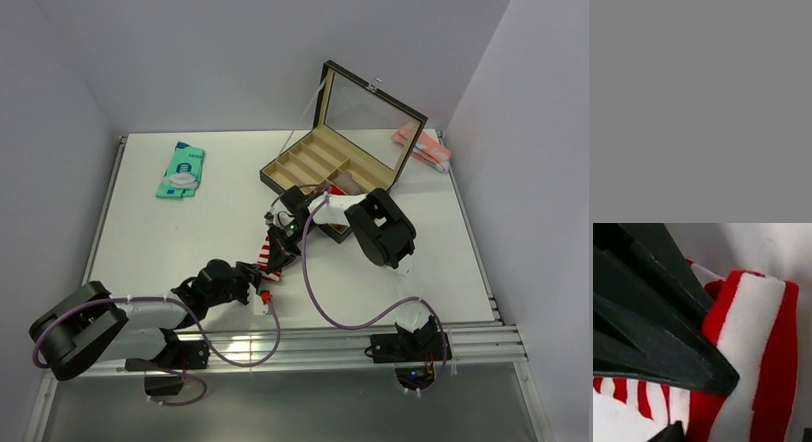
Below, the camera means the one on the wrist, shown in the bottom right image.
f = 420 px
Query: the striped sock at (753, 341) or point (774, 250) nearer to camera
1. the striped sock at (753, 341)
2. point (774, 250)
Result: 1
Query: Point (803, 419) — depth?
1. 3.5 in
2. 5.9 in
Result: 2
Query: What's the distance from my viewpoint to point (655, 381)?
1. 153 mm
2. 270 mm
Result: 1
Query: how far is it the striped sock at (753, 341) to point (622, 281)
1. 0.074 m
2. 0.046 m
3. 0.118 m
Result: 2
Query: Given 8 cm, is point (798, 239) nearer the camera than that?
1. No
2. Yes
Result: 1
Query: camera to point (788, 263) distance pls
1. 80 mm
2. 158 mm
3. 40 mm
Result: 2
